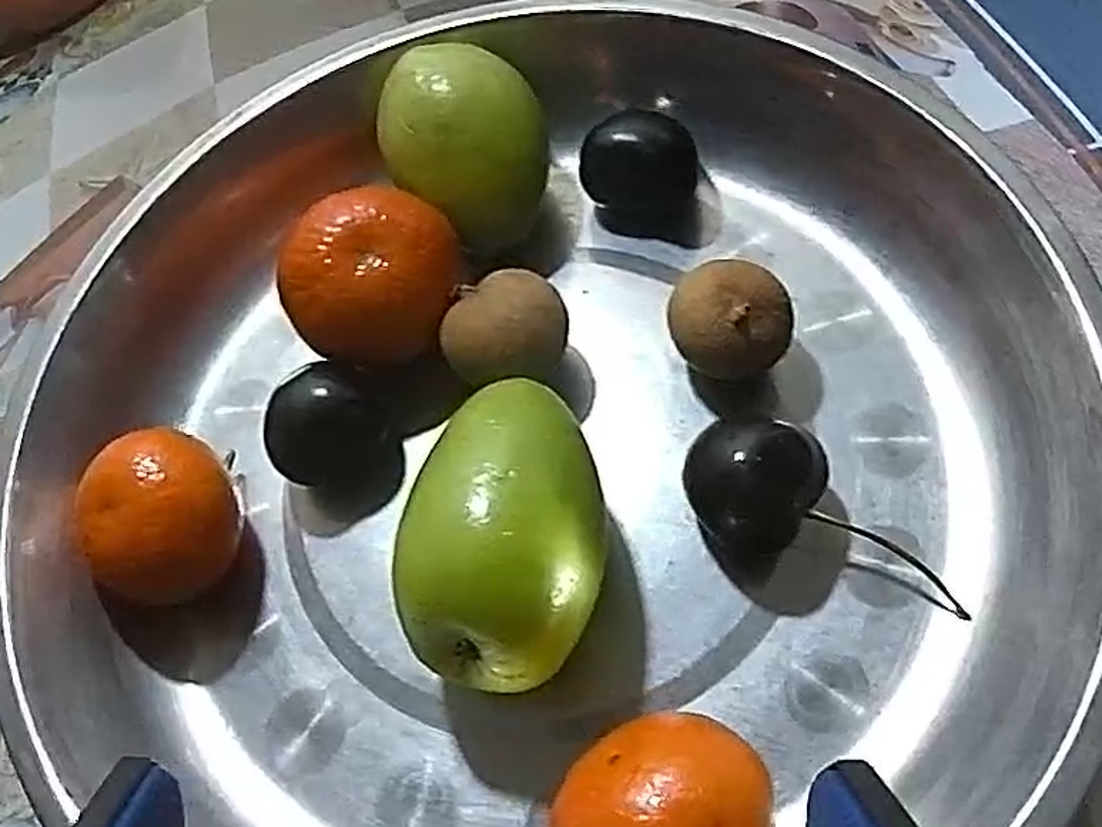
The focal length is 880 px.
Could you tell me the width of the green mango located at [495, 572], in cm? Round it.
3 centimetres
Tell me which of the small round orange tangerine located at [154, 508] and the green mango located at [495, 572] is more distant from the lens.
the small round orange tangerine
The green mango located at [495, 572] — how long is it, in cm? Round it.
5 centimetres
